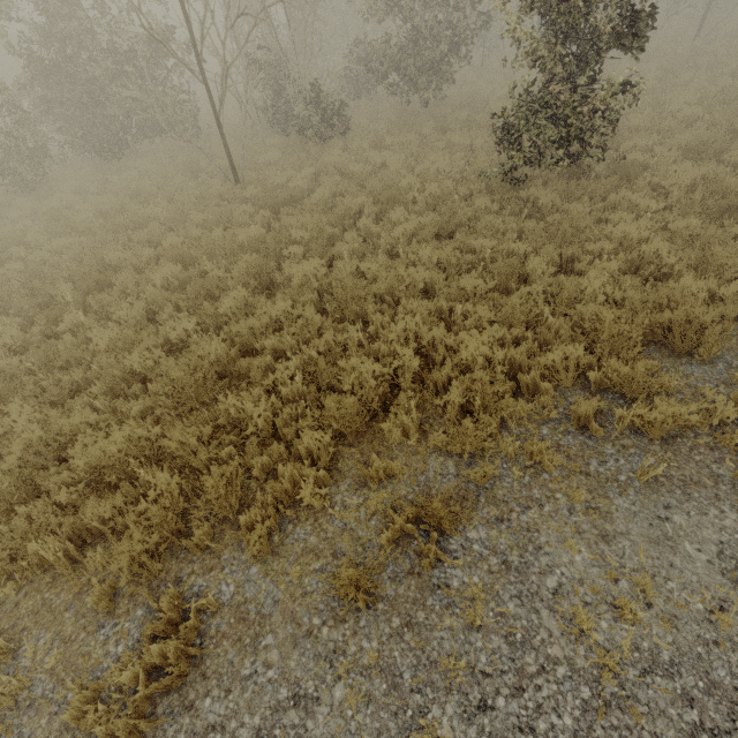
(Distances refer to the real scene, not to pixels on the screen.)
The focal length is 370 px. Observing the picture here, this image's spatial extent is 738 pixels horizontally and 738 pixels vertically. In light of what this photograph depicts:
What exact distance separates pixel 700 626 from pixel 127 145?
2136 cm

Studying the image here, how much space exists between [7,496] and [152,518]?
91.9 inches

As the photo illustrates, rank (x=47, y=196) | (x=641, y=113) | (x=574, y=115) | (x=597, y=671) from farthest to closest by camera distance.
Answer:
(x=47, y=196) → (x=641, y=113) → (x=574, y=115) → (x=597, y=671)

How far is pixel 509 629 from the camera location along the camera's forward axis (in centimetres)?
287

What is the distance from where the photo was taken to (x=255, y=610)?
329 centimetres

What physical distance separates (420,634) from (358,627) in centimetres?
52

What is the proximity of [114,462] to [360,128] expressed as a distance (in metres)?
13.7

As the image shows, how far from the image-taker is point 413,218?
807 cm

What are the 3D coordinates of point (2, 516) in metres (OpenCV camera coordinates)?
(-4.53, 1.82, 4.57)

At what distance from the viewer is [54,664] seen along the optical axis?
320cm

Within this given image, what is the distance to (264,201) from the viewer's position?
9648 mm

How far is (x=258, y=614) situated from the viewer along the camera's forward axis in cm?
327

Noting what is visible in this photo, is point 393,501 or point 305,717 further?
point 393,501

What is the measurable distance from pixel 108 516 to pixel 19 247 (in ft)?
33.6

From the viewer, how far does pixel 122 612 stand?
3426mm

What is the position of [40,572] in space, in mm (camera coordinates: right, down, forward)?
(-3442, 2135, 3871)

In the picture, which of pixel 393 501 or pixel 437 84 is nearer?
pixel 393 501

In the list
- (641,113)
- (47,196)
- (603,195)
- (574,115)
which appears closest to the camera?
(574,115)

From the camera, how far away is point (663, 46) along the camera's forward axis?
55.0ft

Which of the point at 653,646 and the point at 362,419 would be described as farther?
the point at 362,419

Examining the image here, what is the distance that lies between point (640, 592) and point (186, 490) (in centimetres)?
441

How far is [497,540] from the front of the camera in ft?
11.3

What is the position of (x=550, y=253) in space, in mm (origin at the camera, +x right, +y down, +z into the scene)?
(3140, -2003, 6379)
